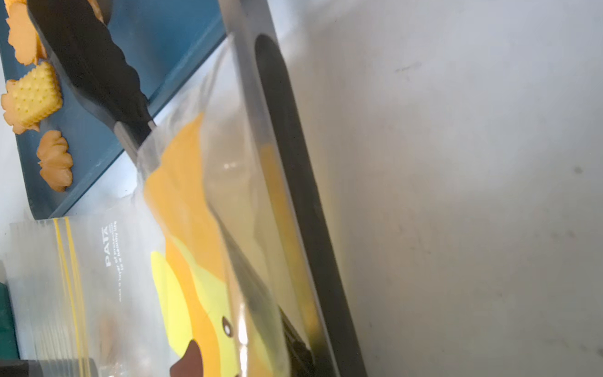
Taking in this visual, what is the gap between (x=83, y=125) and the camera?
0.210 m

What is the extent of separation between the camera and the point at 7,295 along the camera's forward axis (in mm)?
411

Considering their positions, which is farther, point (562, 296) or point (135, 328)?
point (135, 328)

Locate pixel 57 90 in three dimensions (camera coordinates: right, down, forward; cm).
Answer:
(-18.9, -7.0, 22.7)

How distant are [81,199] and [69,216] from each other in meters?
0.032

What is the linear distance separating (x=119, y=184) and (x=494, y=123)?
0.648ft

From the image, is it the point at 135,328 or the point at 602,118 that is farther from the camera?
the point at 135,328

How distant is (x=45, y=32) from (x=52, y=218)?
0.197 meters

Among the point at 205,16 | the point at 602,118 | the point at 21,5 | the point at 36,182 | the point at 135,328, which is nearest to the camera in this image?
the point at 602,118

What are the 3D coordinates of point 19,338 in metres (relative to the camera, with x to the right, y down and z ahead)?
(-0.399, 0.197, 0.386)

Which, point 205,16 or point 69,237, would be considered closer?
point 205,16

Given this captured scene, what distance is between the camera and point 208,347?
0.102 metres

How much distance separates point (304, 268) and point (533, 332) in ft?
0.190

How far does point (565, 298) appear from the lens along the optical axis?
76mm

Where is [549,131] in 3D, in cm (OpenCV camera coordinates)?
(5.6, -1.2, 7.7)

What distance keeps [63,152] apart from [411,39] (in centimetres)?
25.5

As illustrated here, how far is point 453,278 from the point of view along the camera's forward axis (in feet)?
0.289

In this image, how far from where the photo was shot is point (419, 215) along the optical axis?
92mm

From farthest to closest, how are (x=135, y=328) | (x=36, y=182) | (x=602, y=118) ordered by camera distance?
(x=36, y=182) → (x=135, y=328) → (x=602, y=118)

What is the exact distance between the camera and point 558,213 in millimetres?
76

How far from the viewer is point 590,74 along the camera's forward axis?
0.241 ft

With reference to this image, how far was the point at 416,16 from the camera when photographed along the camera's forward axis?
9.1 cm

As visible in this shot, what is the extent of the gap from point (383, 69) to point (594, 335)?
0.260 feet
